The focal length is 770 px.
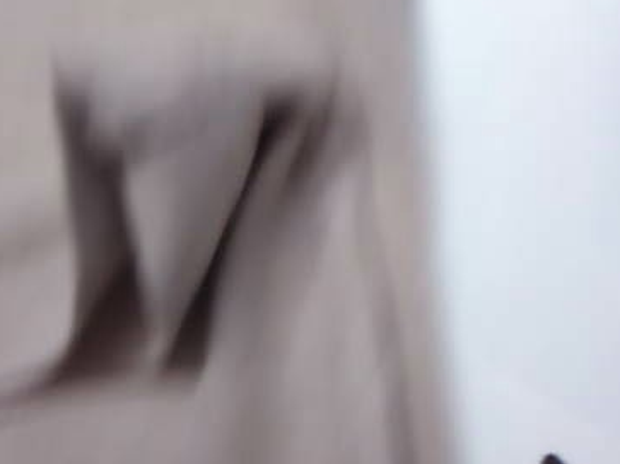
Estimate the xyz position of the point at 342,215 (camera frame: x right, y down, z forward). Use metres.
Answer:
(0.007, -0.003, 0.157)

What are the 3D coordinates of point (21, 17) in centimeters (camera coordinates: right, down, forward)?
(-7.6, -5.6, 20.0)

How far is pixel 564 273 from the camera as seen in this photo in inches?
5.41

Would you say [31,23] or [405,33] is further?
[31,23]

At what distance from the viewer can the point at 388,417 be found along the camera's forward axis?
0.156m

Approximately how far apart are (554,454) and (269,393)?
0.058m

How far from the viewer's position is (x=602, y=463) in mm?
138

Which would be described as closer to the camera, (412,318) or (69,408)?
(412,318)

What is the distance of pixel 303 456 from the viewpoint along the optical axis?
16.5cm

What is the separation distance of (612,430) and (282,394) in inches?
2.54

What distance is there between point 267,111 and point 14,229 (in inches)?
3.31

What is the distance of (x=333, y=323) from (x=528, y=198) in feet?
0.154

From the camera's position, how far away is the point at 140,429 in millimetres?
186

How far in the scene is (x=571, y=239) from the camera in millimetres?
136

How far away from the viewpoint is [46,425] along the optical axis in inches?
7.93

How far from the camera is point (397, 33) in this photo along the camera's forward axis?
0.485ft

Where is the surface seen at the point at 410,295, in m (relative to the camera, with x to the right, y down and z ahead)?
(0.019, 0.012, 0.152)

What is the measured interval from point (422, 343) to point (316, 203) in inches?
1.37

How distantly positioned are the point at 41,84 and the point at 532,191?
0.417ft

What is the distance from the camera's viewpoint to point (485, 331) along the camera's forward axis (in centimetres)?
14.5

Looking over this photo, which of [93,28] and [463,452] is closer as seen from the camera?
[463,452]
